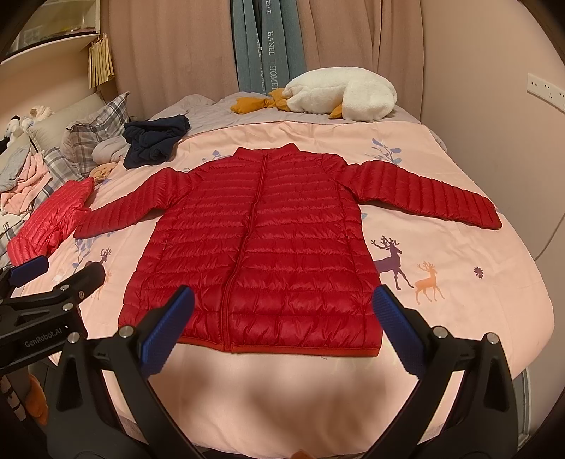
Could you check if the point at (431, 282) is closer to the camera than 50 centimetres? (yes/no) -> Yes
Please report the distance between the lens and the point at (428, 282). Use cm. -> 28.3 centimetres
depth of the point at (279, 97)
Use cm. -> 92.7 centimetres
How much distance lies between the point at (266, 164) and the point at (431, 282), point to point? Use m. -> 0.489 metres
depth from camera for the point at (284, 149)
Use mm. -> 614 millimetres
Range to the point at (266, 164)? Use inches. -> 22.9 inches
